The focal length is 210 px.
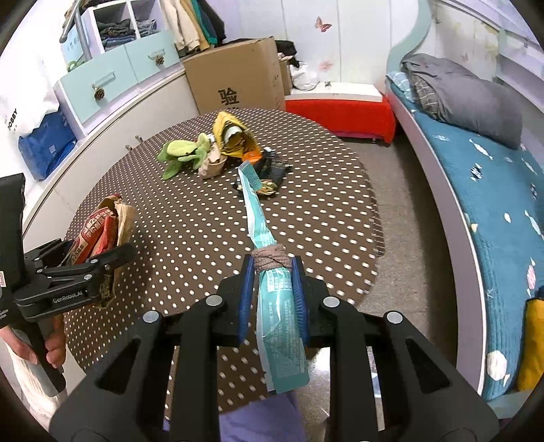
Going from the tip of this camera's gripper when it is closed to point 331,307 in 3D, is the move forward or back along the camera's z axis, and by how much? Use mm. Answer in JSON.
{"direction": "back", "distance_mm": 56}

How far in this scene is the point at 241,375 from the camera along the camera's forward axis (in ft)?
0.413

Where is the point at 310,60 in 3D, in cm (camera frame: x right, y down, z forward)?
(28.1, -114.6, 130.1)

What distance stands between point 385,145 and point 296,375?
1.659 m

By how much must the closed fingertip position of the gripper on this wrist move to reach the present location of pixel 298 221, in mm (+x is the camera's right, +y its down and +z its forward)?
(24, -24, 86)

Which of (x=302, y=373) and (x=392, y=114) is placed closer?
(x=302, y=373)

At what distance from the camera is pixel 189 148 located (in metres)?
0.297

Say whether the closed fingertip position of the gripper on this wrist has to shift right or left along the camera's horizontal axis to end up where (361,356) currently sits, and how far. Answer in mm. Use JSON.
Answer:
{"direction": "right", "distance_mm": 26}

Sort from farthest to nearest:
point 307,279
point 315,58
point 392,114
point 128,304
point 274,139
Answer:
point 315,58
point 392,114
point 274,139
point 128,304
point 307,279

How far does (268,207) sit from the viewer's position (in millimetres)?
234

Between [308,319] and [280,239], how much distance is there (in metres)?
0.133

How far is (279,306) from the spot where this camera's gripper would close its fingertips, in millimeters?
34

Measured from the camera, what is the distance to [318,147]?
0.961 feet

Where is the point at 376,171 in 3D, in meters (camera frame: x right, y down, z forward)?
(0.667, -0.249, 1.235)

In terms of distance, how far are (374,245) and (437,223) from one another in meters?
1.090

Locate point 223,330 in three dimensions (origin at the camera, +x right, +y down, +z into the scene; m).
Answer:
(-0.018, 0.044, 0.066)

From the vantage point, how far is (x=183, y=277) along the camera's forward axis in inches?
7.56

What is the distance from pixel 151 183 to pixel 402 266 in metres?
0.998

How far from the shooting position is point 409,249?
86.0 cm

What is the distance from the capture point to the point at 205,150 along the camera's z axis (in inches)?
11.75

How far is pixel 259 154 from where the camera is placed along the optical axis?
284mm

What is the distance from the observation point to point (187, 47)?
2.968 feet

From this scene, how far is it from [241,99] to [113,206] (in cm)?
101.3

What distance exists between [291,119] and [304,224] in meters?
0.237

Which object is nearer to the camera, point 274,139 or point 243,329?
point 243,329

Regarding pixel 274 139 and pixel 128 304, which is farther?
pixel 274 139

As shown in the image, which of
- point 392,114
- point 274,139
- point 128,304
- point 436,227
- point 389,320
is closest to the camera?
point 389,320
